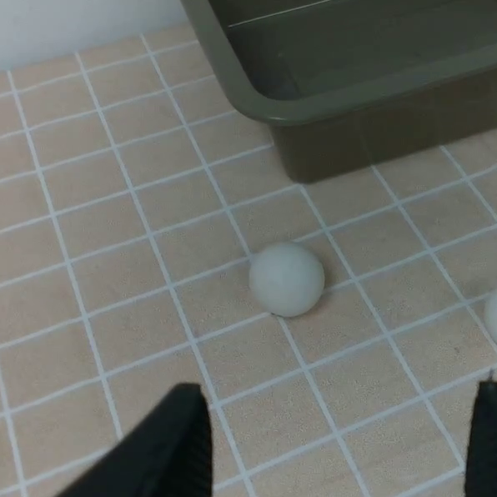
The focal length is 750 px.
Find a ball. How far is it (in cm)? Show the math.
Position in the image: (284, 268)
Edges: (252, 262), (319, 296)
Size in pixels = sqrt((319 - 252)^2 + (296 - 262)^2) = 75 px
Actual size ≈ 3.9 cm
Distance = focal length * actual size / size in pixels = 750 * 3.9 / 75 = 39.0 cm
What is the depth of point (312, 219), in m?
0.45
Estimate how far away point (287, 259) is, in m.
0.38
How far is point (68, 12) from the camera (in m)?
0.53
